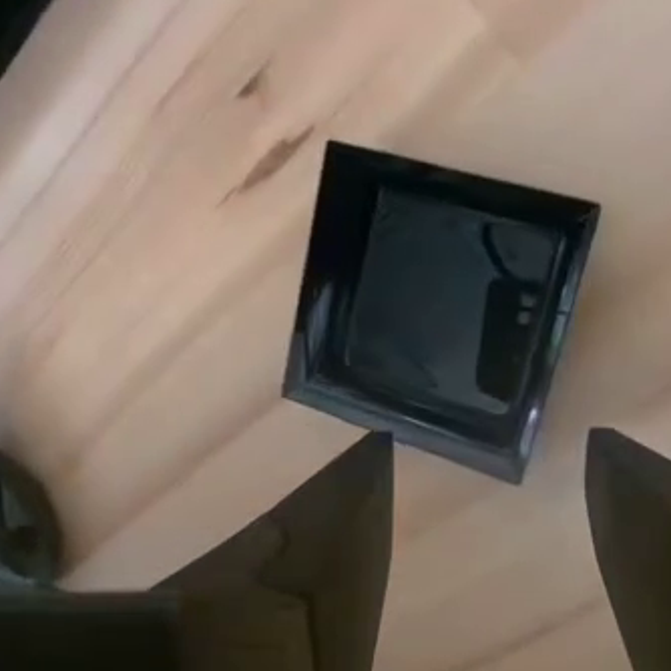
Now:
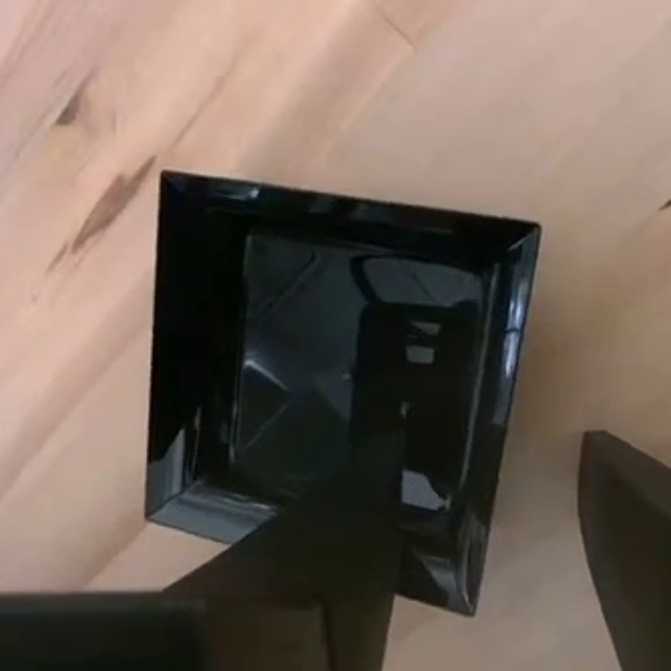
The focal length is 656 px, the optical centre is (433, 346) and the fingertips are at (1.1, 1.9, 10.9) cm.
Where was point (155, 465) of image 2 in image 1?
[294, 356]
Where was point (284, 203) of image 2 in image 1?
[412, 171]
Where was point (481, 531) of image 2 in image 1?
[532, 429]
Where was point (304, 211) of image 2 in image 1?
[425, 179]
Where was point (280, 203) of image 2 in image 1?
[409, 171]
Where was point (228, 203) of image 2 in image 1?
[372, 168]
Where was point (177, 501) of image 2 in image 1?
[303, 388]
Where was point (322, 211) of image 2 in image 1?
[440, 180]
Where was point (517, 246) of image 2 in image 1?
[582, 219]
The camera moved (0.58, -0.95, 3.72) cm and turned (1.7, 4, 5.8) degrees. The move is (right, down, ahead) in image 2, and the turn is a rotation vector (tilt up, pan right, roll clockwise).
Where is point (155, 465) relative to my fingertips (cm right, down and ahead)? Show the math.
Match in image 1: (294, 356)
Lens distortion: small
With the camera's turn undone = (294, 356) rotated by (-1.7, -4, -5.8) degrees = (248, 392)
Shift in x = 248 − 155 = 93 px
Pixels from centre = 248 − 433 = -185 px
Depth = (focal length × move right − pixels from centre × move ahead) / shift = (656 × 0.58 − (-185) × 3.72) / 93 = (380.48 − (-688.2)) / 93 = 1068.68 / 93 = 11.5 cm
Right of the camera = (x − centre x) × depth / focal length = (155 − 433) × 11.5 / 656 = -4.9 cm
Down from the camera = (y − centre y) × depth / focal length = (465 − 346) × 11.5 / 656 = 2.1 cm
Offset = (right, down, depth) − fingertips = (-4.9, 2.1, 11.5) − (1.1, 1.9, 10.9) = (-6.0, 0.2, 0.6) cm
Between the fingers? no
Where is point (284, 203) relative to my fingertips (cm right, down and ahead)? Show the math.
Match in image 1: (412, 171)
Lens distortion: small
With the camera's turn undone = (412, 171) rotated by (-1.7, -4, -5.8) degrees = (350, 196)
Shift in x = 350 − 284 = 66 px
Pixels from centre = 350 − 433 = -83 px
Depth = (focal length × move right − pixels from centre × move ahead) / shift = (656 × 0.58 − (-83) × 3.72) / 66 = (380.48 − (-308.76)) / 66 = 689.24 / 66 = 10.4 cm
Right of the camera = (x − centre x) × depth / focal length = (284 − 433) × 10.4 / 656 = -2.4 cm
Down from the camera = (y − centre y) × depth / focal length = (203 − 346) × 10.4 / 656 = -2.3 cm
Offset = (right, down, depth) − fingertips = (-2.4, -2.3, 10.4) − (1.1, 1.9, 10.9) = (-3.5, -4.2, -0.5) cm
Between the fingers? no
